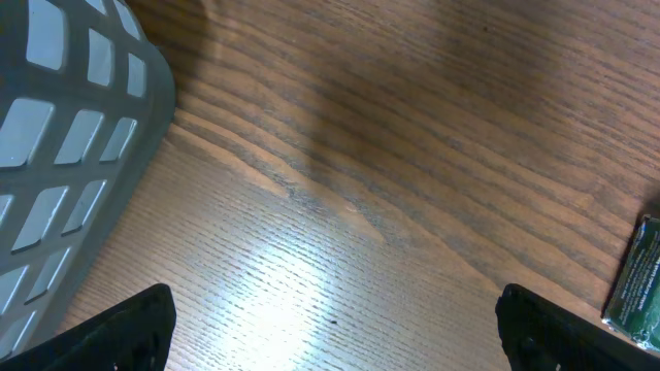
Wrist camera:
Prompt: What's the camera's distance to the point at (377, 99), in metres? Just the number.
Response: 0.190

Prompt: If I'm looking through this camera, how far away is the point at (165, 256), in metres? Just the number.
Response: 0.208

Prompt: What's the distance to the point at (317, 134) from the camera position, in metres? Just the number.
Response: 0.195

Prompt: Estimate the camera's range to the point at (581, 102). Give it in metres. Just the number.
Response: 0.179

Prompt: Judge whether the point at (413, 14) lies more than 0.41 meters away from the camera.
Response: nope

